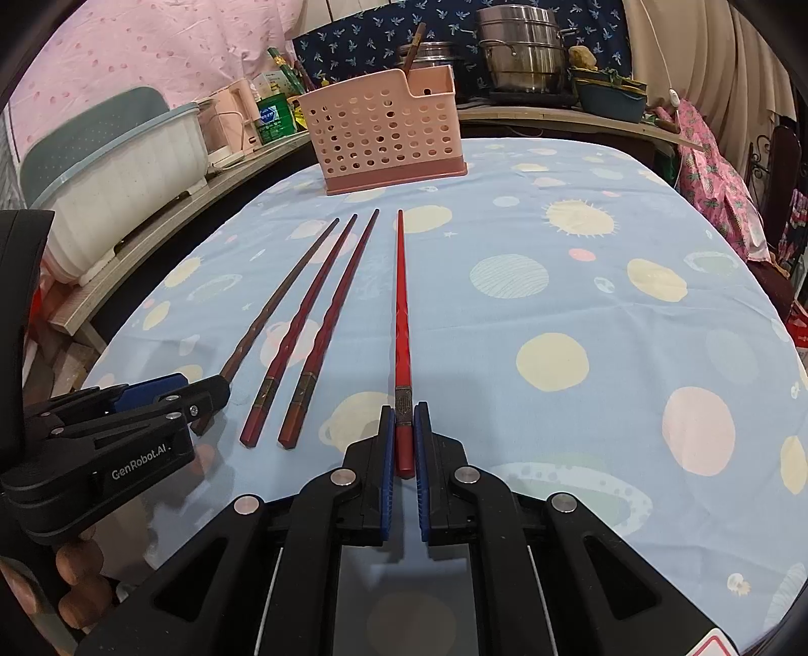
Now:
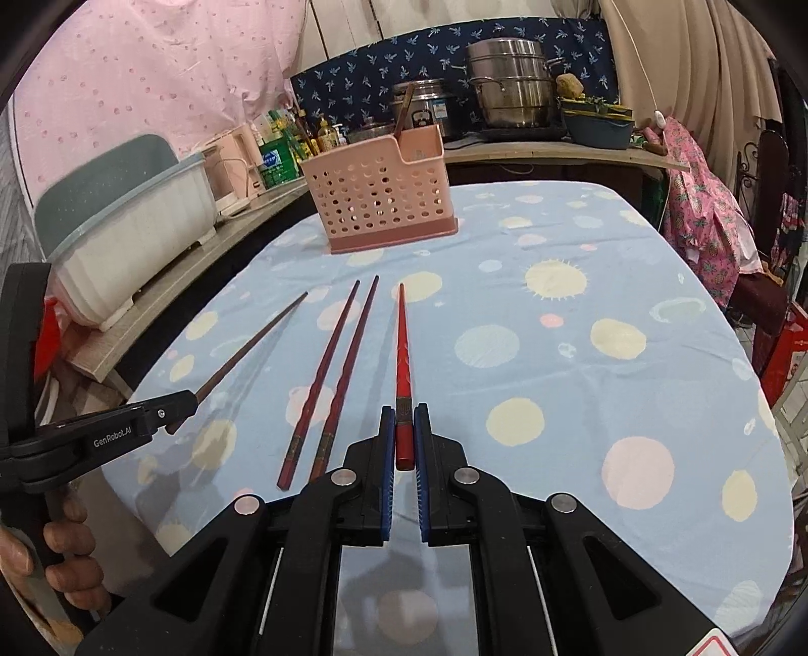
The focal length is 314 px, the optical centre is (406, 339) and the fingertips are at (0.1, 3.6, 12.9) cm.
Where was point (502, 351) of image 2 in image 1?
[528, 282]
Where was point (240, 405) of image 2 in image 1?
[213, 349]
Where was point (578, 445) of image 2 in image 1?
[632, 393]
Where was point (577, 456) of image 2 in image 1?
[632, 407]
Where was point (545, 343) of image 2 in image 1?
[578, 277]
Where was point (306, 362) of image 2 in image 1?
[291, 299]
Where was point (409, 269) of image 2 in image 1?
[414, 203]
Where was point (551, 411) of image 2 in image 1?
[595, 350]
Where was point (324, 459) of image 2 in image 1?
[302, 404]
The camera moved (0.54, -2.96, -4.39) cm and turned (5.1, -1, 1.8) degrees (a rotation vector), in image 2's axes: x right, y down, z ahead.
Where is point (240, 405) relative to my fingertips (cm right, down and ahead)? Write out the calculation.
Same point in image 1: (213, 349)
Lens distortion: too large to triangulate
Estimated depth ≈ 24.3 cm
Right of the camera ≈ -14.5 cm
Down from the camera ≈ 5.8 cm
From the fingertips = (right, down, depth) − fingertips = (-14.5, 5.8, 24.3) − (0.1, 3.6, 12.9) = (-14.6, 2.2, 11.4) cm
Between the fingers? no
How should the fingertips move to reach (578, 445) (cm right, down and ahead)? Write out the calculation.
Same point in image 1: (632, 393)
Lens distortion: too large to triangulate
Estimated depth ≈ 15.1 cm
Right of the camera ≈ 9.8 cm
Down from the camera ≈ 6.0 cm
From the fingertips = (right, down, depth) − fingertips = (9.8, 6.0, 15.1) − (0.1, 3.6, 12.9) = (9.7, 2.4, 2.2) cm
Between the fingers? no
